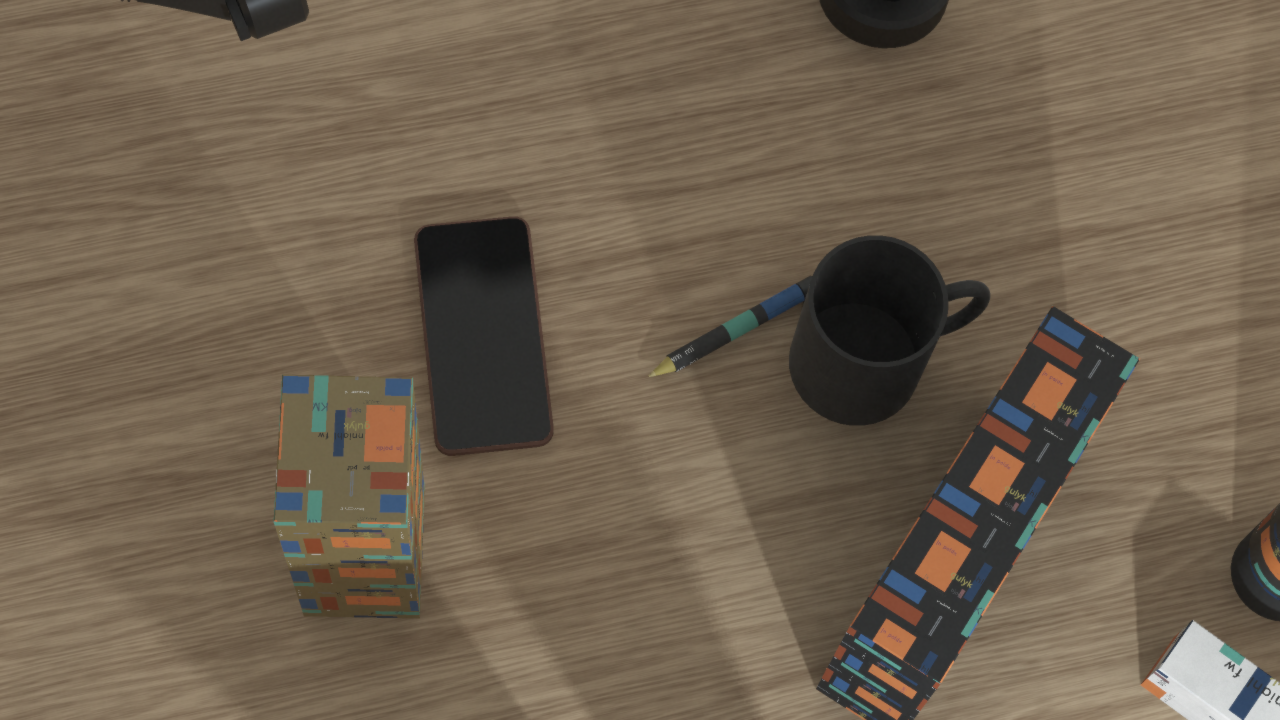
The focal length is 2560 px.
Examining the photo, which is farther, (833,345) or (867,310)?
(867,310)

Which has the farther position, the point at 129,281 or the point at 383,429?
the point at 129,281

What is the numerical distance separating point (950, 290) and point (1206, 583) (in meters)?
0.24

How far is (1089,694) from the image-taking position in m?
1.54

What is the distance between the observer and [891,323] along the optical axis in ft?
5.27

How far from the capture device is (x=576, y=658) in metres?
1.53

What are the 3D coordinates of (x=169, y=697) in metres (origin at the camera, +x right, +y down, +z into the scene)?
(-0.277, 0.199, 1.510)

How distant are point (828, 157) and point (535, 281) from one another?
208 mm

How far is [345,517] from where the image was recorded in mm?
1334

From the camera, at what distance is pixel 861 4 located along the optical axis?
64.73 inches

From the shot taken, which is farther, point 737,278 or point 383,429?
point 737,278

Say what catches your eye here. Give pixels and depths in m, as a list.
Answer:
- box (977, 521): 1.400 m

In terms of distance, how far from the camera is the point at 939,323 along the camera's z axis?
149.9 centimetres

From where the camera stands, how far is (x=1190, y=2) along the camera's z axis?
66.76 inches

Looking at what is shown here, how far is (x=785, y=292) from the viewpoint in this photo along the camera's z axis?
5.255 feet

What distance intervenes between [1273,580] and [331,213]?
61.9 cm

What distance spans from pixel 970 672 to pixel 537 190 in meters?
0.41

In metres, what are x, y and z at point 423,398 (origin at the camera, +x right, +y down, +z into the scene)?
(-0.133, 0.024, 1.579)
